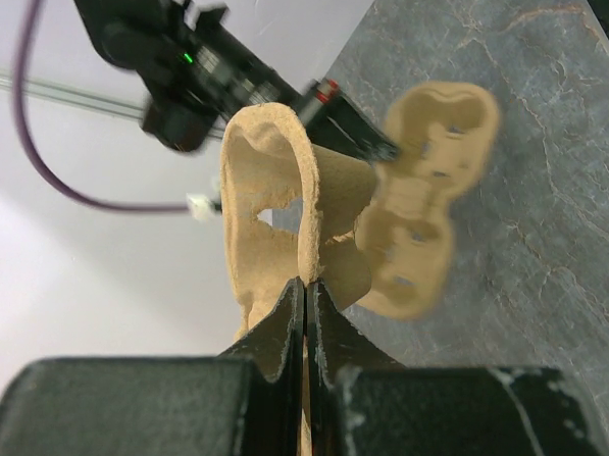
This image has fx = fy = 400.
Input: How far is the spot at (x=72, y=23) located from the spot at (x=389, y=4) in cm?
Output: 55.3
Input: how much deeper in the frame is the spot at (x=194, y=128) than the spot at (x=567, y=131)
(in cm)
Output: 7.4
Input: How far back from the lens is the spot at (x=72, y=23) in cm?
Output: 71.9
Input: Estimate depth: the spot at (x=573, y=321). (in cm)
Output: 29.7
